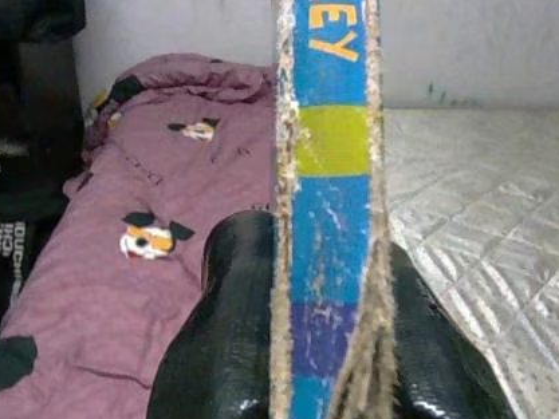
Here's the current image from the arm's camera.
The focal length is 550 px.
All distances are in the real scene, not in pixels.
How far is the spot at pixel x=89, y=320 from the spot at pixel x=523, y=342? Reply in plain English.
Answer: I'd say 20.7 inches.
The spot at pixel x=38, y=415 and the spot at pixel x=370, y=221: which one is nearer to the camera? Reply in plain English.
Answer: The spot at pixel x=370, y=221, it seems.
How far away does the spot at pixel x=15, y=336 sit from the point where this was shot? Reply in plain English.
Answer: It's 24.5 inches away.
